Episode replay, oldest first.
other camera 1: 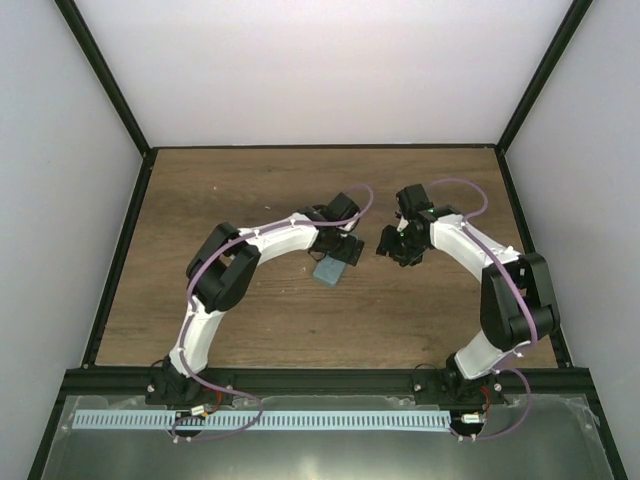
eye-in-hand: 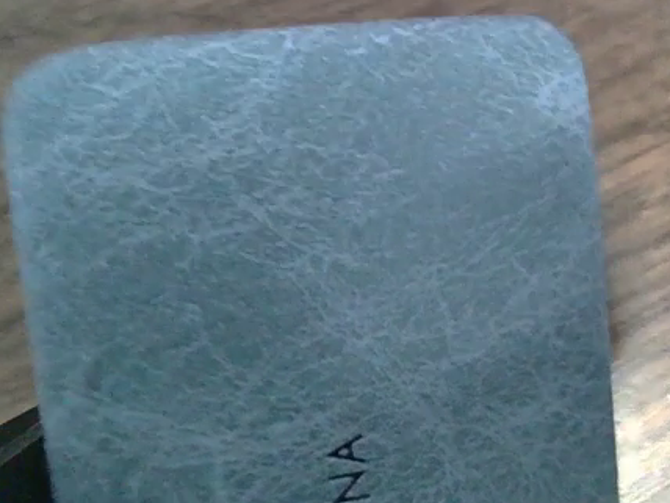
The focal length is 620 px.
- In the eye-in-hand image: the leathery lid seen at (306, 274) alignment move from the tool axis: left by 13 millimetres / up by 34 millimetres
